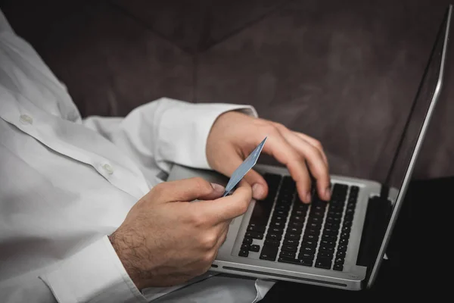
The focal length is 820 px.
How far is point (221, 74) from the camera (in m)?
0.95
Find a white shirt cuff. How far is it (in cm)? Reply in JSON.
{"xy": [191, 132], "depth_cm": 86.8}
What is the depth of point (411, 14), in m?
0.89
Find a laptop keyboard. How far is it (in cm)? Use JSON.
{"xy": [301, 225], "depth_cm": 78.4}
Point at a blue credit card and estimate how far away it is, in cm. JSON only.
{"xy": [244, 168], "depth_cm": 66.2}
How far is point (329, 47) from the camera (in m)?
0.92
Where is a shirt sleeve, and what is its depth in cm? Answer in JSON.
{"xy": [165, 131], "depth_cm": 89.3}
